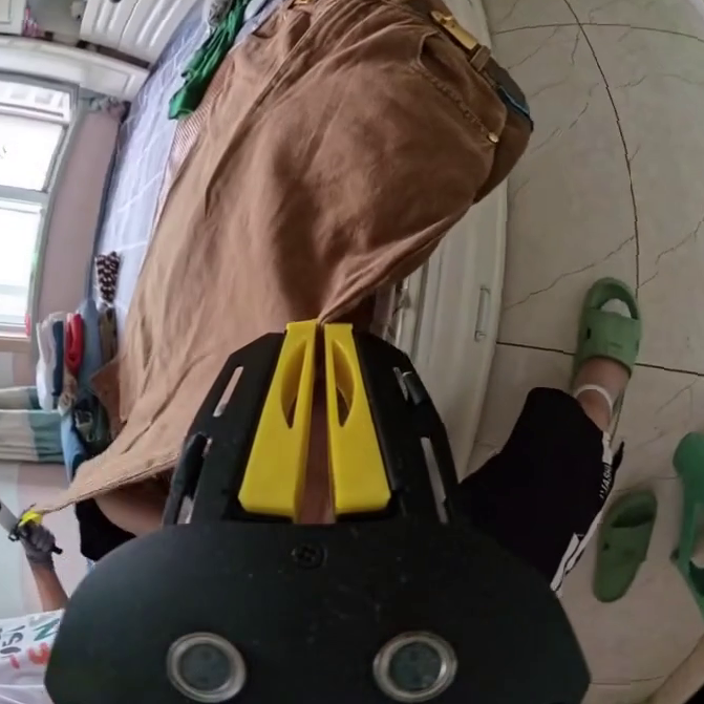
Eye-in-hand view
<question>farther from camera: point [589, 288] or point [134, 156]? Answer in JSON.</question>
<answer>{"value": "point [134, 156]"}</answer>
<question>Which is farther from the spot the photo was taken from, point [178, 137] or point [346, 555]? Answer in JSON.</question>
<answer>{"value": "point [178, 137]"}</answer>
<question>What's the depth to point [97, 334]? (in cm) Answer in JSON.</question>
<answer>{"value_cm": 73.3}</answer>
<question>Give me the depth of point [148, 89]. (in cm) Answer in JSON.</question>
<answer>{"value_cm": 99.7}</answer>
